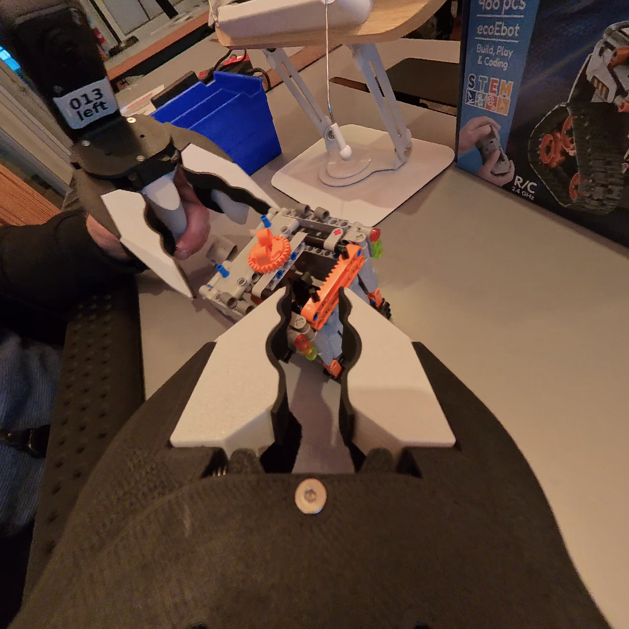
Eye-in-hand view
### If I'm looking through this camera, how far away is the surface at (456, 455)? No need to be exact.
6 centimeters

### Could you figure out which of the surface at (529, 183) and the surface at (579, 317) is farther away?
the surface at (529, 183)

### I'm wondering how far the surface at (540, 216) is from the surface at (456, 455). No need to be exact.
27 centimeters

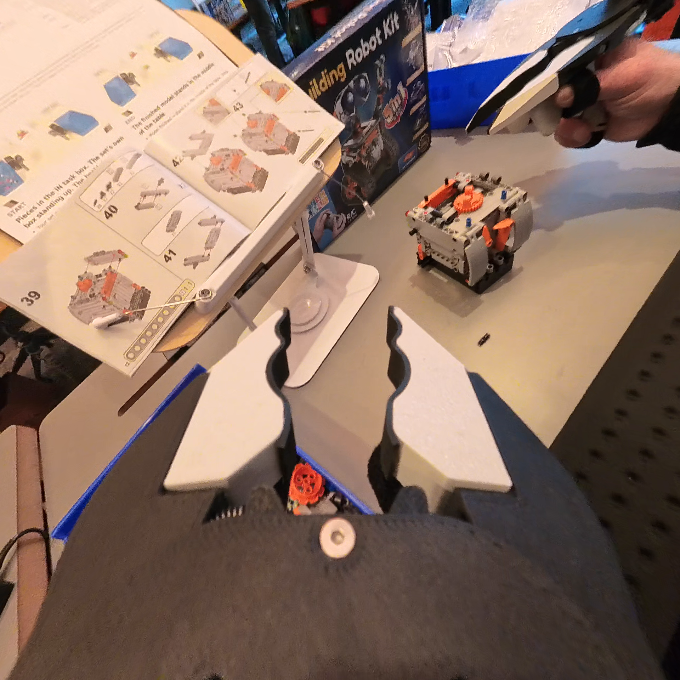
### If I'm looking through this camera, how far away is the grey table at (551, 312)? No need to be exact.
32 centimeters

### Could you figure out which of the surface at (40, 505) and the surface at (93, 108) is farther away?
the surface at (40, 505)

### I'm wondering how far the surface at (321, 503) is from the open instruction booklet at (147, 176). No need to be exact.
35 centimeters

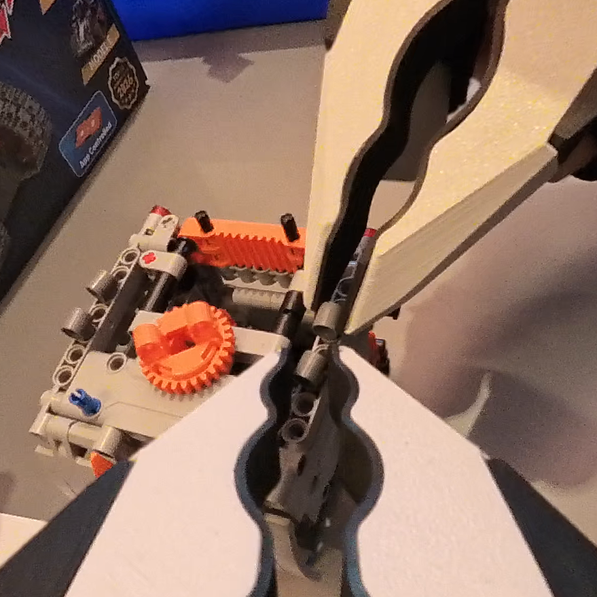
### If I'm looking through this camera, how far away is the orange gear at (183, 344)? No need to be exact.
17 centimeters

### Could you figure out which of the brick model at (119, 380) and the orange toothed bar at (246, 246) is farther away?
the orange toothed bar

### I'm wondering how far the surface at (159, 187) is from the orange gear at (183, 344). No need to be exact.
23 centimeters

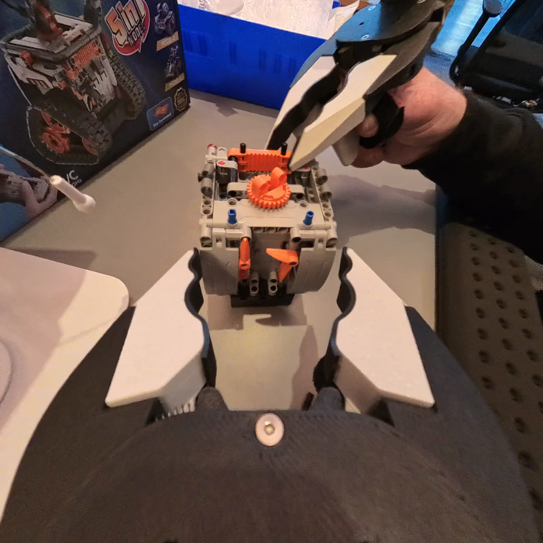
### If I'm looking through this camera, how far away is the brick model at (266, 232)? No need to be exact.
14 centimeters

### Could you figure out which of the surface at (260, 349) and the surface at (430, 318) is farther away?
the surface at (430, 318)

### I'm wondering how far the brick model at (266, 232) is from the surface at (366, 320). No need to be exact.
8 centimeters

